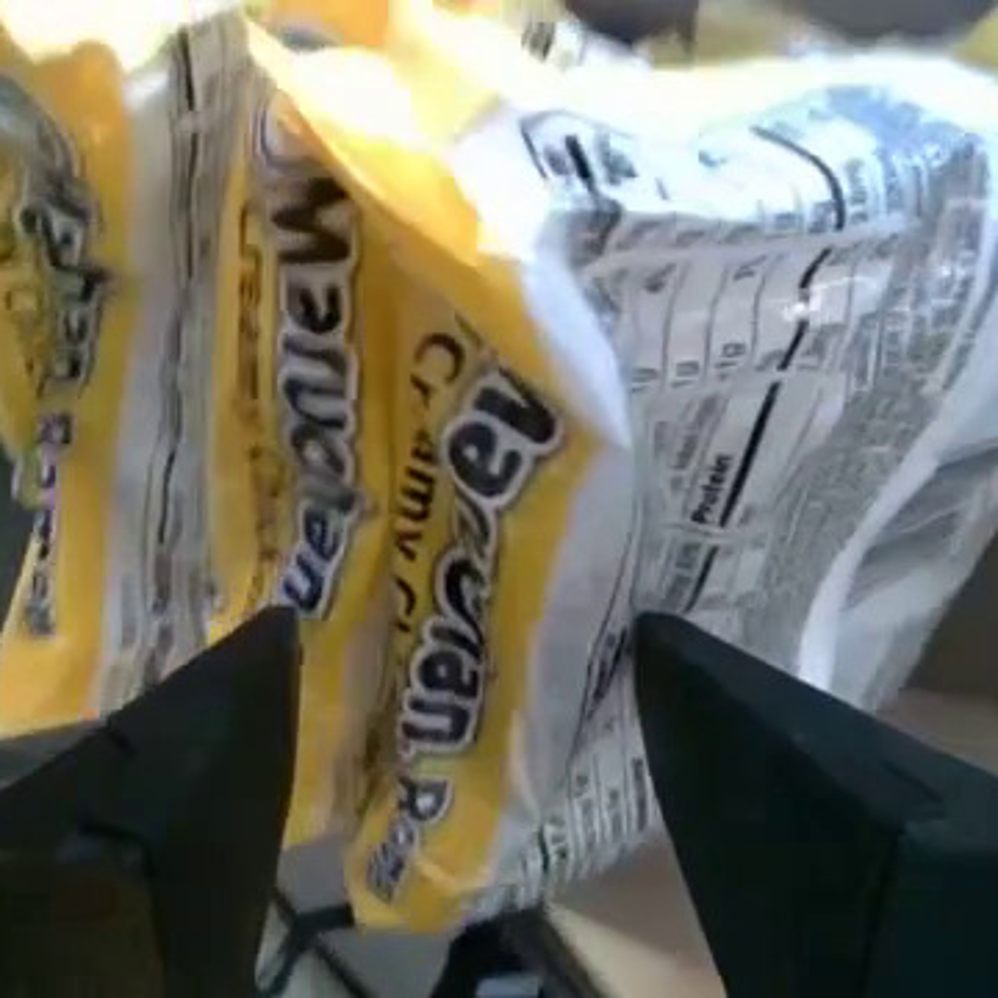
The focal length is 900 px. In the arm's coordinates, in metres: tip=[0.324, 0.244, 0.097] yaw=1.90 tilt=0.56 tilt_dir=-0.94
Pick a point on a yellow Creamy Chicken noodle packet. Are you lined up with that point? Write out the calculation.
Yellow Creamy Chicken noodle packet: at (84, 98)
Going straight down, the gripper lands at: (470, 652)
Offset right in the picture: about -0.050 m
Offset up in the picture: about 0.060 m
Picture right, in the arm's axes = (cos(yaw), sin(yaw)) = (cos(1.90), sin(1.90)) = (-0.323, 0.946)
Picture up, in the arm's axes = (-sin(yaw), cos(yaw)) = (-0.946, -0.323)
Move = offset right * picture right + offset up * picture up = -0.050 * (-0.323, 0.946) + 0.060 * (-0.946, -0.323) = (-0.041, -0.067) m
Target = tip + move = (0.324, 0.244) + (-0.041, -0.067) = (0.283, 0.177) m
Length of the move = sqrt((-0.041)^2 + (-0.067)^2) = 0.079 m
Lined up (within 0.02 m)? 0.079 >= 0.02, so no
